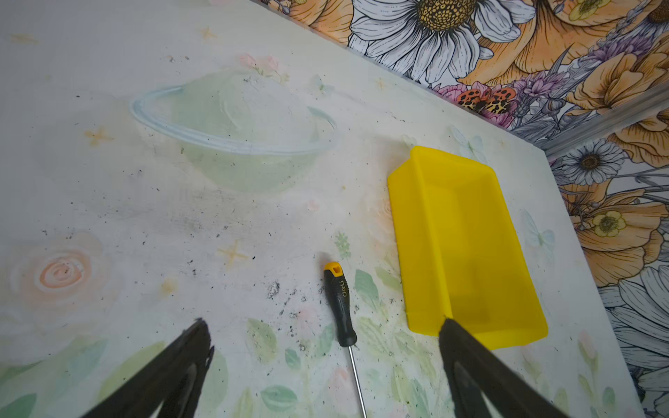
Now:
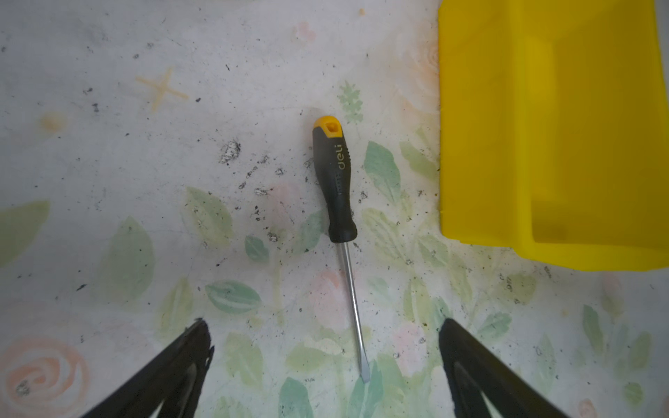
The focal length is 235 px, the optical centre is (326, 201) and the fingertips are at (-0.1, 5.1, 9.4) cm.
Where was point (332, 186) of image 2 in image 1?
[339, 307]
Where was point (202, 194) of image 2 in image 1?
[257, 322]
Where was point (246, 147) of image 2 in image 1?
[283, 285]
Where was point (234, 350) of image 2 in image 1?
out of view
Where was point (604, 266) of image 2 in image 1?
[504, 344]
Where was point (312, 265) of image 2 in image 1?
[328, 365]
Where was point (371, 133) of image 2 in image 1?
[357, 263]
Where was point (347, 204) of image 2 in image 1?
[349, 319]
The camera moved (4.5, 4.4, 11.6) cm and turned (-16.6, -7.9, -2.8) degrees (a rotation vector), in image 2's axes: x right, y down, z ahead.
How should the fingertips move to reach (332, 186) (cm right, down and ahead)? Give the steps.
In image 1: (339, 307)
Lens distortion: small, but non-square pixels can throw off triangulation
Estimated depth ≈ 16.5 cm
Right of the camera = (x - centre x) * depth / focal length = (332 - 326) * 16.5 / 235 = 0.4 cm
Down from the camera = (y - centre y) * depth / focal length = (186 - 201) * 16.5 / 235 = -1.1 cm
From the fingertips = (right, down, depth) - fingertips = (0.4, -1.1, 16.5) - (-0.1, 5.1, 9.4) = (0.5, -6.2, 7.1) cm
Between the fingers? no
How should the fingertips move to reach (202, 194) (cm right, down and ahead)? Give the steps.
In image 1: (257, 322)
Lens distortion: small
With the camera's turn undone = (257, 322) rotated by (16.6, 7.9, 2.8) degrees = (292, 241)
Disparity in x = 292 - 202 = 90 px
Pixels from centre = 292 - 326 = -34 px
Depth = (focal length * move right - pixels from centre * move ahead) / disparity = (235 * 4.5 - (-34) * 11.6) / 90 = (1057.5 - (-394.4)) / 90 = 1451.9 / 90 = 16.1 cm
Right of the camera = (x - centre x) * depth / focal length = (202 - 326) * 16.1 / 235 = -8.5 cm
Down from the camera = (y - centre y) * depth / focal length = (194 - 201) * 16.1 / 235 = -0.5 cm
From the fingertips = (right, down, depth) - fingertips = (-8.5, -0.5, 16.1) - (-0.1, 5.1, 9.4) = (-8.4, -5.6, 6.7) cm
Between the fingers? no
